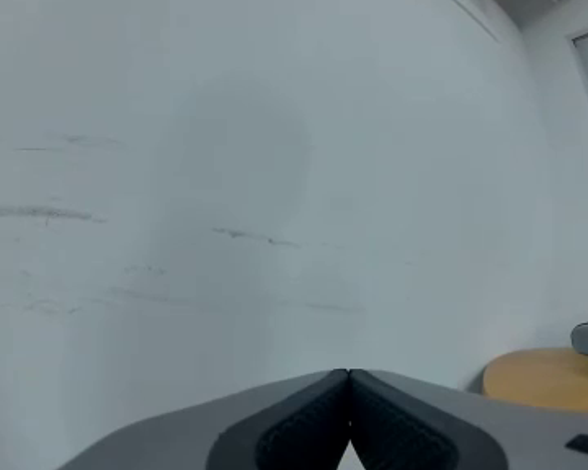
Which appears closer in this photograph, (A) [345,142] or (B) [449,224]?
(A) [345,142]

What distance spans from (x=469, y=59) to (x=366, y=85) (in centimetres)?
43.3

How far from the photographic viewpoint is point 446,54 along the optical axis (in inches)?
18.64

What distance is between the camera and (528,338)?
1.735 ft

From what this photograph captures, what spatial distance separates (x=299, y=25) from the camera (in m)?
0.367

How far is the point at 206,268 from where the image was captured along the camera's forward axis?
0.315 metres

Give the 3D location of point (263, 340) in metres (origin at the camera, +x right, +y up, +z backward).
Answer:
(-0.045, -0.144, -0.328)

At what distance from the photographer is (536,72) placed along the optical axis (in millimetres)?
665

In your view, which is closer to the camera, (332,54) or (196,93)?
(196,93)

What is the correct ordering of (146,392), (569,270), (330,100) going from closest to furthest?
(146,392)
(330,100)
(569,270)

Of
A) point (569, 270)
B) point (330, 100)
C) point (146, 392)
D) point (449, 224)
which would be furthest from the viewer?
point (569, 270)

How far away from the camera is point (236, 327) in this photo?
0.320 m

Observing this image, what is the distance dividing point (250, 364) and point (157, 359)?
12.3 cm

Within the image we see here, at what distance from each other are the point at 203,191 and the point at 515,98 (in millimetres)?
974

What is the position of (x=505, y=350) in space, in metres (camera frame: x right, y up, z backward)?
(0.585, -0.329, -0.488)

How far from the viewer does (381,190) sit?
391mm

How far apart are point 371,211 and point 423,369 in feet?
1.106

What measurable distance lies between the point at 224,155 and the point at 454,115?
0.503 metres

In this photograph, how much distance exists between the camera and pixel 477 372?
450 mm

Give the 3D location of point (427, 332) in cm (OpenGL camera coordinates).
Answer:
(25.3, -19.1, -40.8)

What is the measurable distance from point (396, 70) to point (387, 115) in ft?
0.383

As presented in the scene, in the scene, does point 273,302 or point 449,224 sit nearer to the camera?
point 273,302

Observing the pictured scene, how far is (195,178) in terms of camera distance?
0.317 metres
